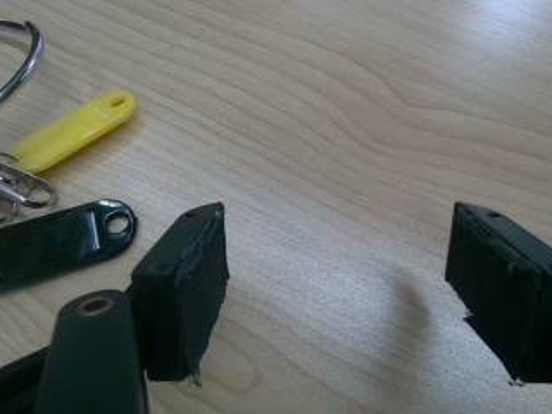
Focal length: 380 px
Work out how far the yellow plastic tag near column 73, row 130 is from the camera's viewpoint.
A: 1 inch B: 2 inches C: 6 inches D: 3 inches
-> C
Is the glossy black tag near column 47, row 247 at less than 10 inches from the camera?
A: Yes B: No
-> A
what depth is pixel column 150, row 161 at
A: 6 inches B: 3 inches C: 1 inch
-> A
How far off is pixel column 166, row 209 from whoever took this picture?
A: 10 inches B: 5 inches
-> B
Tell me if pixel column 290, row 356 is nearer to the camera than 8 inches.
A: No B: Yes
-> B
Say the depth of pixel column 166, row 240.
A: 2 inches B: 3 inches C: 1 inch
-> B
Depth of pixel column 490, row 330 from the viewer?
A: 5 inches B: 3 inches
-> B
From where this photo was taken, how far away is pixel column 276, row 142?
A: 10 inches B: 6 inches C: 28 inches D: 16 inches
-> B
